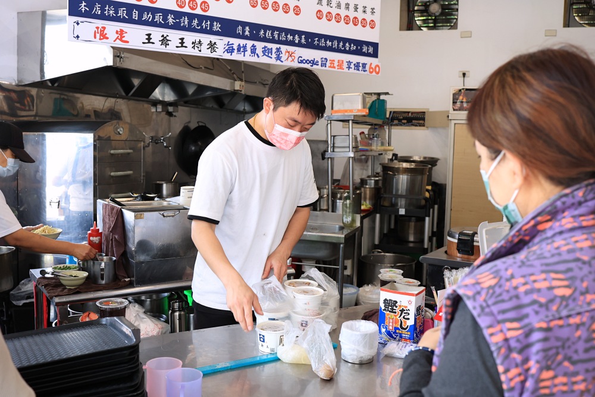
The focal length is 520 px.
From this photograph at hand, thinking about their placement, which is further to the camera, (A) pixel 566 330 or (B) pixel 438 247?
(B) pixel 438 247

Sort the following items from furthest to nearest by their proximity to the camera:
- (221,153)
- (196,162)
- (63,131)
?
(196,162)
(63,131)
(221,153)

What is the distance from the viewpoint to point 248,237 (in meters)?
2.19

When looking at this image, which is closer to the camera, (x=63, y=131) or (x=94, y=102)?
(x=63, y=131)

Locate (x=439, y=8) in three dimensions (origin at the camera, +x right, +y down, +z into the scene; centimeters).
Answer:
(202, -271, 745)

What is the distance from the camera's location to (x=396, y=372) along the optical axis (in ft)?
4.79

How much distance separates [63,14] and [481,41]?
5318 mm

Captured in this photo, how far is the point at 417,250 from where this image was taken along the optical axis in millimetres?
5777

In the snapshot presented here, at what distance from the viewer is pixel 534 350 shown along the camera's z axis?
773 millimetres

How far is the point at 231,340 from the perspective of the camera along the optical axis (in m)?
1.82

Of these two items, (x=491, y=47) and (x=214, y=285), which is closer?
(x=214, y=285)

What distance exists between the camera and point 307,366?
1572mm

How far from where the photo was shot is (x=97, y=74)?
526cm

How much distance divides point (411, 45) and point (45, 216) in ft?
17.9

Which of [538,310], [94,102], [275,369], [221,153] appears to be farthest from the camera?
[94,102]

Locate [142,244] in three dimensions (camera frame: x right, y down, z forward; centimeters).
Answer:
(-90, 27, 303)

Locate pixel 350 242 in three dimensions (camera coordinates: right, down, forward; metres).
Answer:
(0.51, 0.42, 5.00)

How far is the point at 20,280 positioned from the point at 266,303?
3.05 metres

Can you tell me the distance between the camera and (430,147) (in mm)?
7641

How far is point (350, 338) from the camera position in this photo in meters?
1.60

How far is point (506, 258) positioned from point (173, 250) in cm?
253

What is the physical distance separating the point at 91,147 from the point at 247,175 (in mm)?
2723

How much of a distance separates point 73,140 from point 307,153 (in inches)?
108
